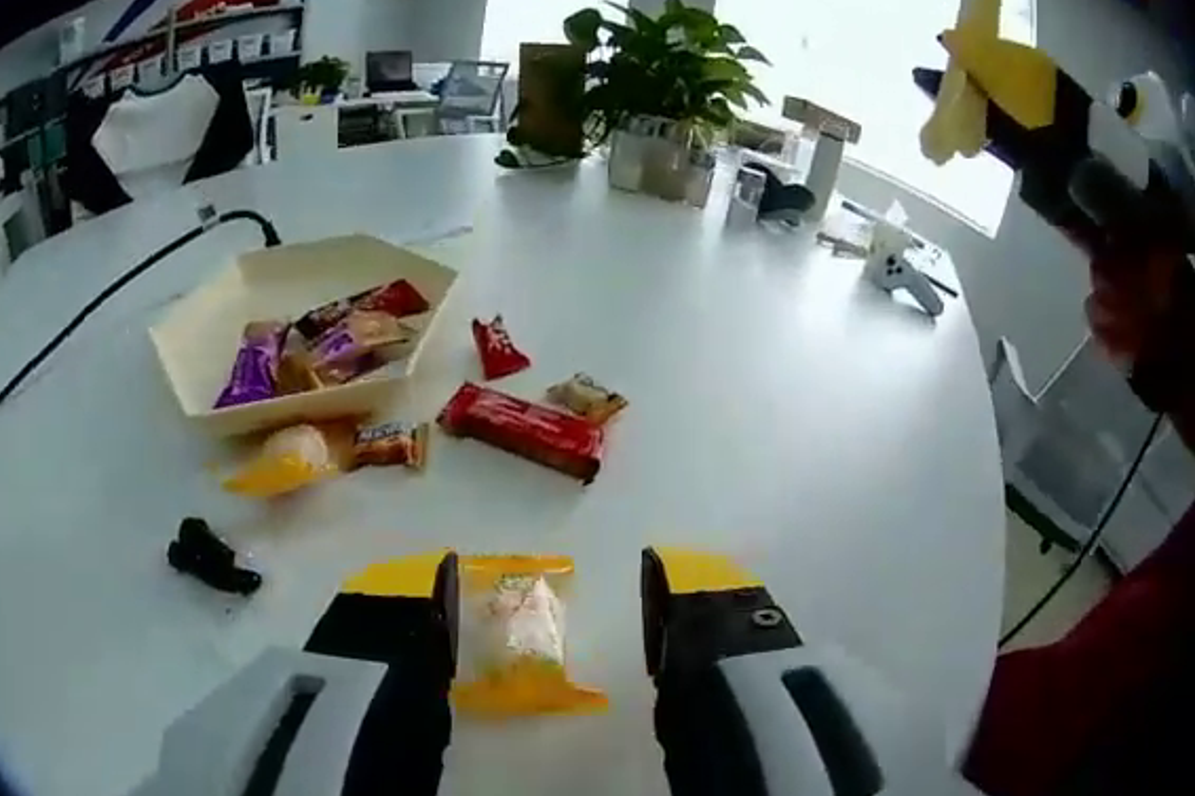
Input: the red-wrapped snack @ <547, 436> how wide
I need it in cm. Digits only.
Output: 2.7
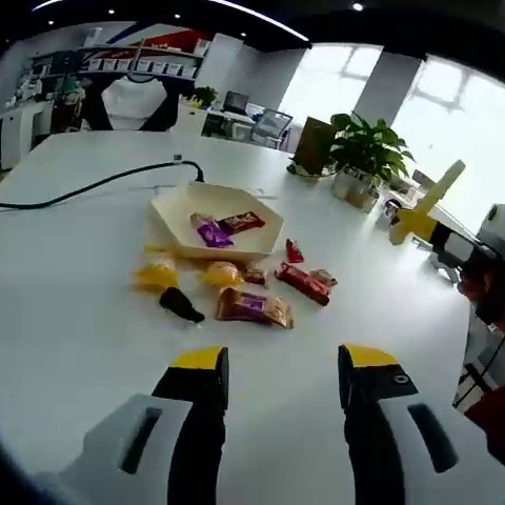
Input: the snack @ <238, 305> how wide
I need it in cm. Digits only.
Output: 2.8
